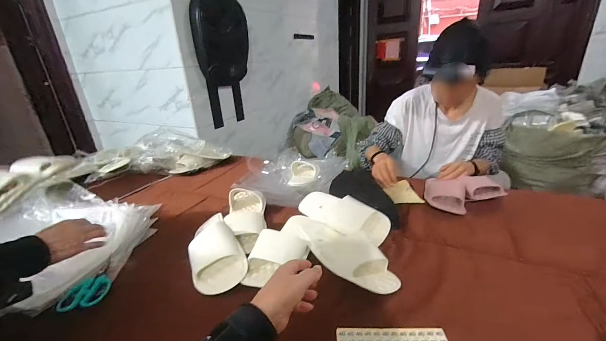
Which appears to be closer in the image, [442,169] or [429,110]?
[442,169]

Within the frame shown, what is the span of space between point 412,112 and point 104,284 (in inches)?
43.46

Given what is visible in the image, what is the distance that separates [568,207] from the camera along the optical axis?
71.2 centimetres

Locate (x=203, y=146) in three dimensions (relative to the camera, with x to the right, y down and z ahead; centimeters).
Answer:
(-43.3, -10.5, 119.4)

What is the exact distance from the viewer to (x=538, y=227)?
690mm

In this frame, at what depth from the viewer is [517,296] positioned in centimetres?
51.3

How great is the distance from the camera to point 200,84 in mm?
1923

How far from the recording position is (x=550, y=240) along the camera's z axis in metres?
0.656

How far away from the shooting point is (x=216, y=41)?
1882 millimetres

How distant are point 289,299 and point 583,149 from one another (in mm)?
2724

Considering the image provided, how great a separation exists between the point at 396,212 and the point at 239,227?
16.67 inches

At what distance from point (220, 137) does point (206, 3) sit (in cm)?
91.1

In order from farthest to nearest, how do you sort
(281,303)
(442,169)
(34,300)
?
1. (442,169)
2. (34,300)
3. (281,303)

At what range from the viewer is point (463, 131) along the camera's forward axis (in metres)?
1.060

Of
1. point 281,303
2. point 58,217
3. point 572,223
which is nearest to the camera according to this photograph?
point 281,303

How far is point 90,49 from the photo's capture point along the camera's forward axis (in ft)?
6.692

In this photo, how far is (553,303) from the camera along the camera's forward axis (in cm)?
48.8

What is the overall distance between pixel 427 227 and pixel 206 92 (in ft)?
5.779

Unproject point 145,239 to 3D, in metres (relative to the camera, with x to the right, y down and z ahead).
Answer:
(-0.422, 0.184, 0.730)

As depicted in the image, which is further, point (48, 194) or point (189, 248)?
point (48, 194)

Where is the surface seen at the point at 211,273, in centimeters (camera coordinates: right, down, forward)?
(-19.0, 21.3, 56.7)

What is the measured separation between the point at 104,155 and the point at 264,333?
136.1 centimetres

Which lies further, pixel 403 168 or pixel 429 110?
pixel 403 168
